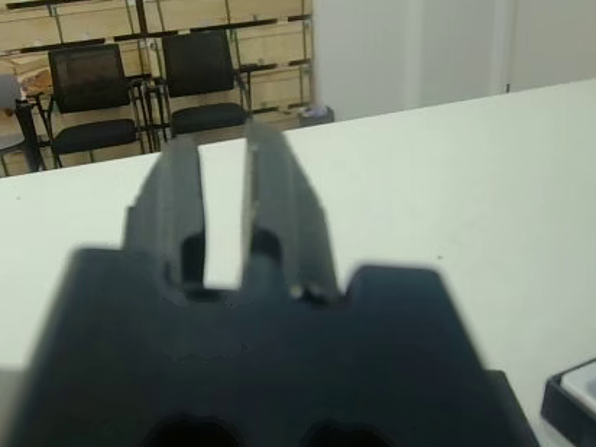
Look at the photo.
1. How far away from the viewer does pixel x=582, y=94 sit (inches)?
29.8 inches.
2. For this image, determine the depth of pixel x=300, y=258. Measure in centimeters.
7.3 centimeters.
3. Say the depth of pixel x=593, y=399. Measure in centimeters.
19.8 centimeters.
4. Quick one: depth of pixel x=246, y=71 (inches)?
112.9 inches.
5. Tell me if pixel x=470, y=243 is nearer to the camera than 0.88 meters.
Yes.
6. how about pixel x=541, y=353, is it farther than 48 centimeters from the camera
No.
